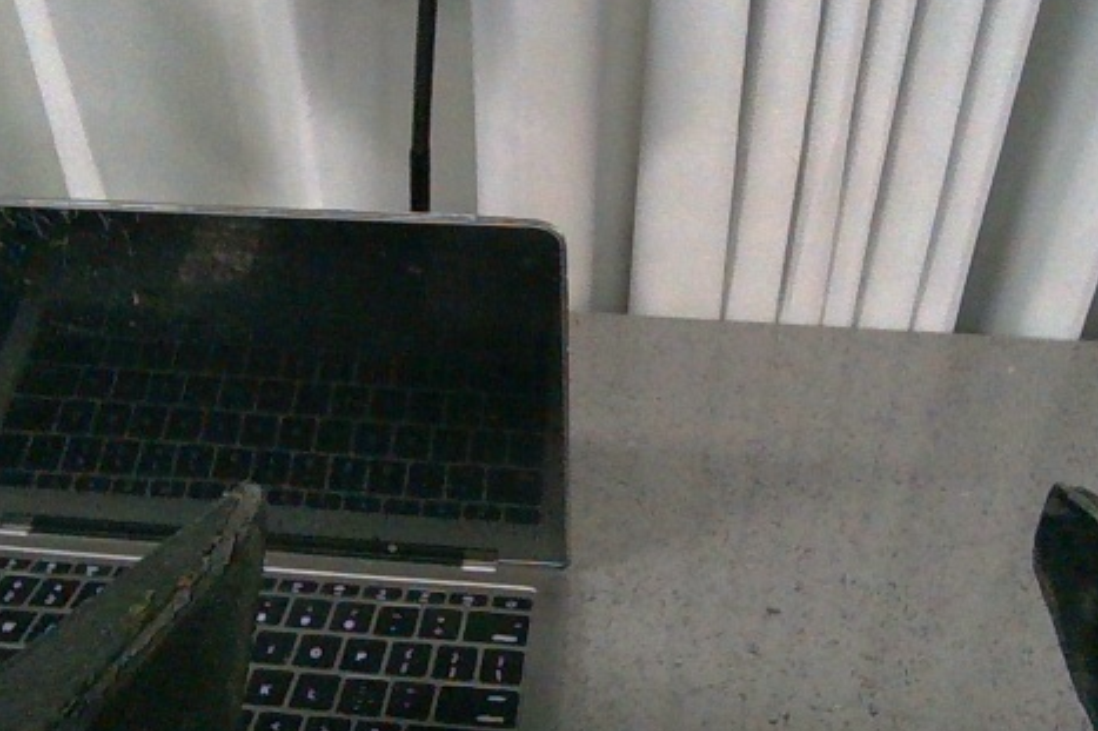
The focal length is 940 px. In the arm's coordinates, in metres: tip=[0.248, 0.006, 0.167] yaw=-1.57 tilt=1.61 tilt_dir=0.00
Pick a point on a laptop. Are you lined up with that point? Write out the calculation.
Laptop: pixel (389, 475)
Going straight down, the gripper lands: below the image
Offset right in the image ≈ -0.081 m
Offset up in the image ≈ 0.227 m
Image right, in the arm's axes = (cos(yaw), sin(yaw)) = (cos(-1.57), sin(-1.57)) = (0.001, -1.000)
Image up, in the arm's axes = (-sin(yaw), cos(yaw)) = (1.000, 0.001)
Move = offset right × image right + offset up × image up = -0.081 × (0.001, -1.000) + 0.227 × (1.000, 0.001) = (0.227, 0.081) m
Target = tip + move = (0.248, 0.006) + (0.227, 0.081) = (0.475, 0.087) m
Distance to move = √(0.227² + 0.081²) = 0.241 m
Lined up (within 0.02 m)? 0.241 ≥ 0.02, so no
